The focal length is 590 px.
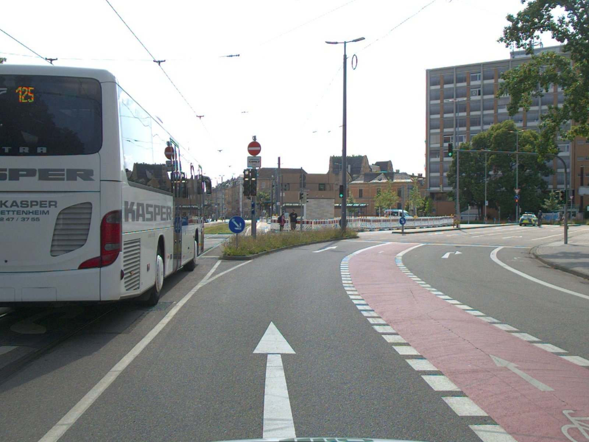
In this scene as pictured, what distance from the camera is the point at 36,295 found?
690 centimetres

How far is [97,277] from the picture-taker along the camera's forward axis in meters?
6.96

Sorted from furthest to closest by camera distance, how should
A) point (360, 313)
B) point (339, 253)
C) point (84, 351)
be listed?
point (339, 253) > point (360, 313) > point (84, 351)

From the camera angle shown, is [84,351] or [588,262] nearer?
[84,351]

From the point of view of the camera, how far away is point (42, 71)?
7001 mm

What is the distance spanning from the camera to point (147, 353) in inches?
257

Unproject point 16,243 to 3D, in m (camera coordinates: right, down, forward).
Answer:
(-3.24, 0.25, 6.92)

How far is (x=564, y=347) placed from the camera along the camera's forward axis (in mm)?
7279

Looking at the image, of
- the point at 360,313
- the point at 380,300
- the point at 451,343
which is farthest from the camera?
the point at 380,300

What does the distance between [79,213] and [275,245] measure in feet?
60.5

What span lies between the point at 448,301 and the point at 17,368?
775 cm

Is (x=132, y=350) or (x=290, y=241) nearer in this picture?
(x=132, y=350)

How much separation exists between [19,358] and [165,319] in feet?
8.49

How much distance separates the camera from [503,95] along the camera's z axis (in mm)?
33059

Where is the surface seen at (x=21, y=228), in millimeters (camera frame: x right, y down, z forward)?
(-3165, 85, 6880)

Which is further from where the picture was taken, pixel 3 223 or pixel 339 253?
pixel 339 253

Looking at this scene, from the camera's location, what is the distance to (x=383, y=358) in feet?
21.4

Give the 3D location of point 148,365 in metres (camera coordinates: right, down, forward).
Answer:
(-1.48, 1.40, 6.04)

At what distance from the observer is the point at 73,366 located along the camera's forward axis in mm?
6063

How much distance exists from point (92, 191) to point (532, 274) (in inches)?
562

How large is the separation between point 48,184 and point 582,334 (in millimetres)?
7247

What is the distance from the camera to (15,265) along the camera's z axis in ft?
22.7

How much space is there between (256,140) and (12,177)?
726 inches
